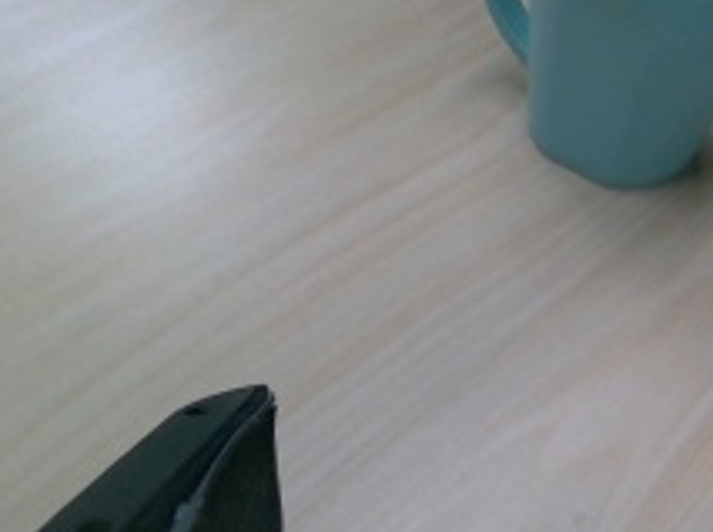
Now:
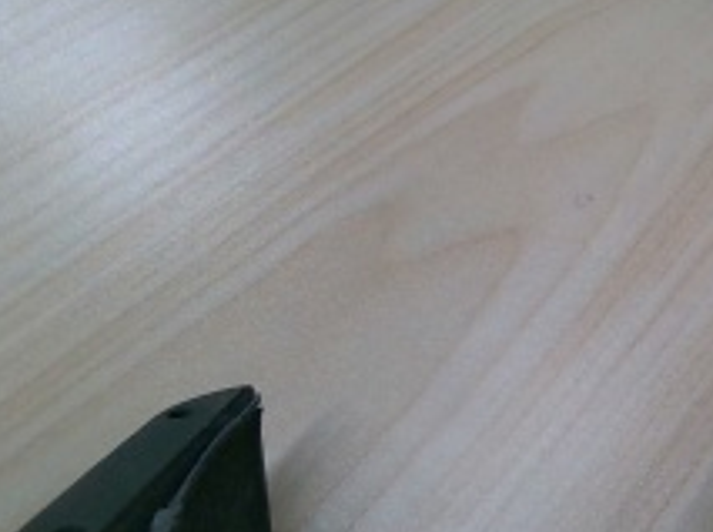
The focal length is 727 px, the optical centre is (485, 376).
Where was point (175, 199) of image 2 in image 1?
[331, 494]
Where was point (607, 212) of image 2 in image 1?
[594, 526]
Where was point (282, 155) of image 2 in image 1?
[396, 466]
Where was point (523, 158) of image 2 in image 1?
[545, 481]
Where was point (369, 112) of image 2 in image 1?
[451, 435]
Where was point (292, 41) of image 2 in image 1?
[401, 371]
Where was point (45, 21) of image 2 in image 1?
[237, 338]
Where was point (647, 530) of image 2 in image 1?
out of view
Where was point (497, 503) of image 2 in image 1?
out of view
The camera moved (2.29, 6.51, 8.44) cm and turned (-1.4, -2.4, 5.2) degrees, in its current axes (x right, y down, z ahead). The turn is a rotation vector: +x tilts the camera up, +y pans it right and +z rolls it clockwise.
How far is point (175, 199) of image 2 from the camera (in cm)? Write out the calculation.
Same point in image 1: (331, 494)
Lens distortion: small
Without the rotation = (331, 494) rotated by (1.4, 2.4, -5.2) degrees = (373, 487)
Shift in y = 487 − 199 = 288 px
Pixels from centre = 487 − 376 = 111 px
Depth = (focal length × move down − pixels from centre × move ahead) / shift = (727 × 6.51 − 111 × 8.44) / 288 = (4732.77 − 936.84) / 288 = 3795.93 / 288 = 13.2 cm
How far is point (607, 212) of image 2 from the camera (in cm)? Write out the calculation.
Same point in image 1: (594, 526)
Lens distortion: small
Without the rotation = (594, 526) rotated by (1.4, 2.4, -5.2) degrees = (637, 497)
Shift in y = 497 − 212 = 285 px
Pixels from centre = 497 − 376 = 121 px
Depth = (focal length × move down − pixels from centre × move ahead) / shift = (727 × 6.51 − 121 × 8.44) / 285 = (4732.77 − 1021.24) / 285 = 3711.53 / 285 = 13.0 cm
